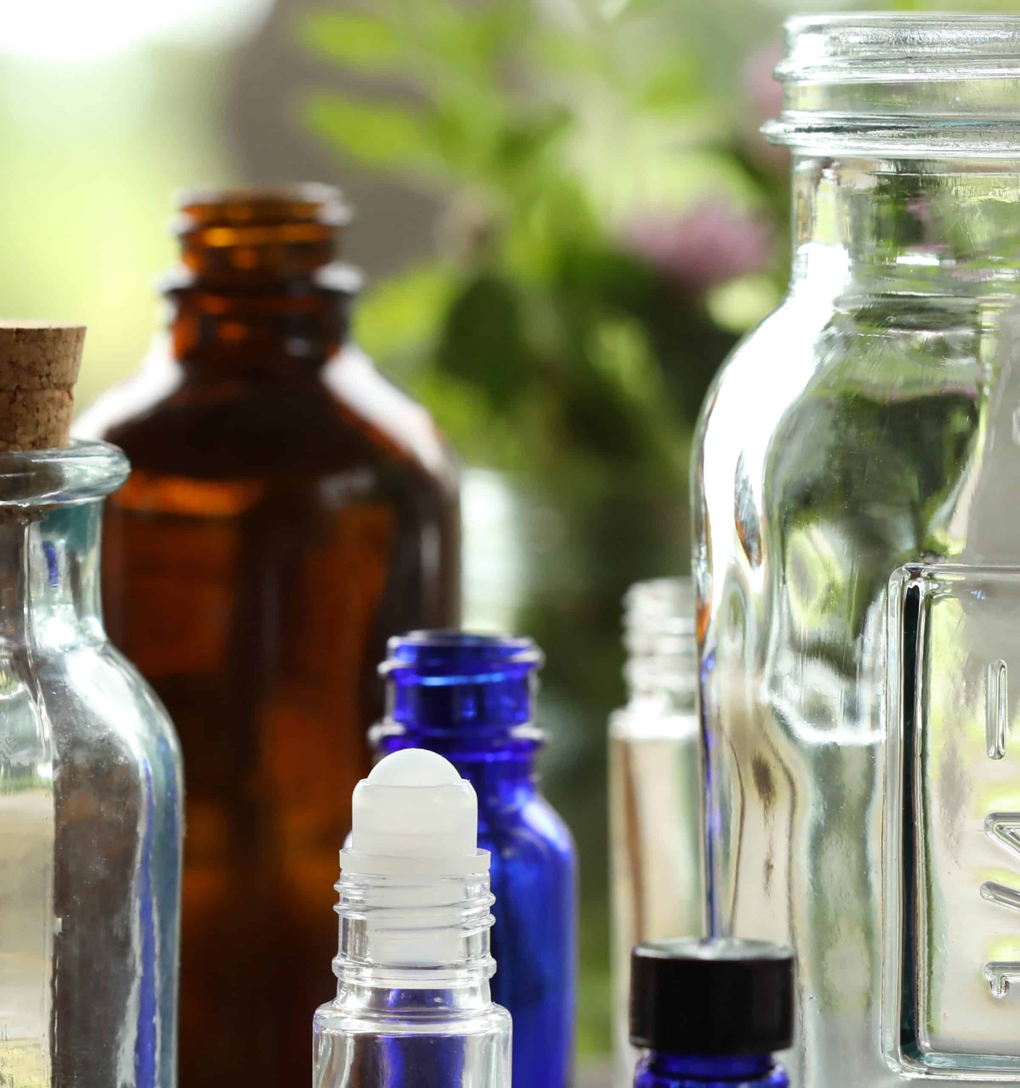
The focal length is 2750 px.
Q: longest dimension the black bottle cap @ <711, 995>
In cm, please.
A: 1.7 centimeters
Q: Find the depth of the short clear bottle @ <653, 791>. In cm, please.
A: 35.5 centimeters
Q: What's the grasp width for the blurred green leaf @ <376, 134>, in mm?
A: 11 millimeters
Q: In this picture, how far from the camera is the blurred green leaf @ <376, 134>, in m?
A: 0.476 meters
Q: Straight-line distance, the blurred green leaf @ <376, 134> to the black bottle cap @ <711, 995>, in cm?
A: 23.0 centimeters
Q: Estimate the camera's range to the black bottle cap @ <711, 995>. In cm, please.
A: 28.2 centimeters
